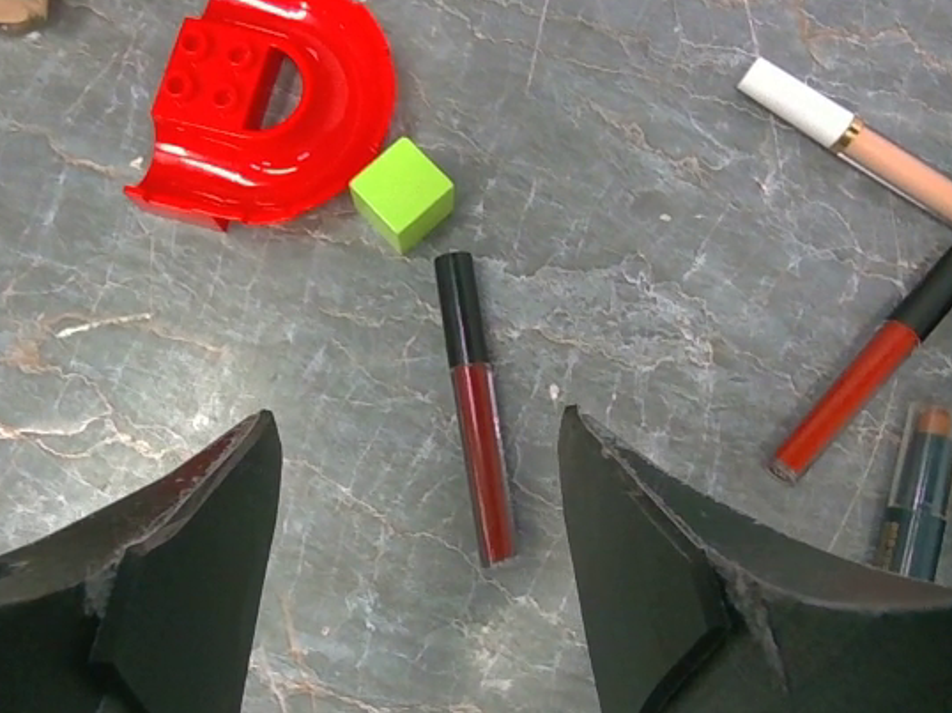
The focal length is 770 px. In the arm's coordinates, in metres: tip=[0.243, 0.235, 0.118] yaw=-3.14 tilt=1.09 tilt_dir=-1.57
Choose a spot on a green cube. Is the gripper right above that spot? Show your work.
Green cube: pixel (400, 190)
Going straight down, the gripper lands at: (419, 460)
Offset right in the picture ~ -0.006 m
Offset up in the picture ~ 0.085 m
Picture right, in the arm's axes = (cos(yaw), sin(yaw)) = (cos(-3.14), sin(-3.14)) = (-1.000, -0.002)
Picture up, in the arm's axes = (-sin(yaw), cos(yaw)) = (0.002, -1.000)
Move = offset right * picture right + offset up * picture up = -0.006 * (-1.000, -0.002) + 0.085 * (0.002, -1.000) = (0.006, -0.085) m
Target = tip + move = (0.243, 0.235) + (0.006, -0.085) = (0.249, 0.150) m
Length of the move = sqrt(0.006**2 + (-0.085)**2) = 0.085 m
Lined up (within 0.02 m)? 0.085 >= 0.02, so no
